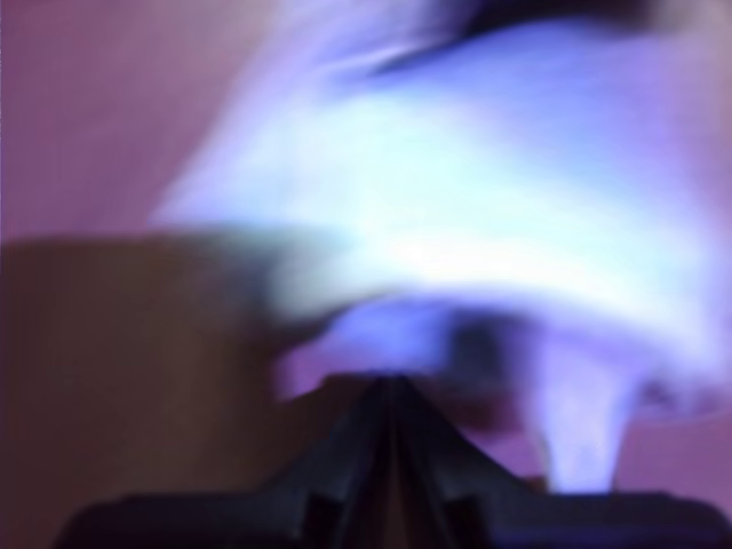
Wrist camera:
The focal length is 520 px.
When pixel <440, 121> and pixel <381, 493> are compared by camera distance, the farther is pixel <440, 121>.
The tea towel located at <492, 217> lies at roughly 148mm from the camera.
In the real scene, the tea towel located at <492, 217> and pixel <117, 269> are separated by 102mm, point to point.
